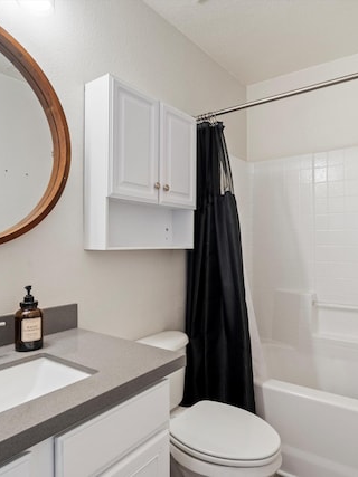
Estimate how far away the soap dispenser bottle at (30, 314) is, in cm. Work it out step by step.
Opposite edges: (29, 285), (28, 351)
Real size ≈ 21.6 cm
Size in the image = √((29 - 28)² + (351 - 285)²) = 66 px
Focal length ≈ 320 px
Depth = focal length × real size / size in the image = 320 × 21.6 / 66 = 104.7 cm
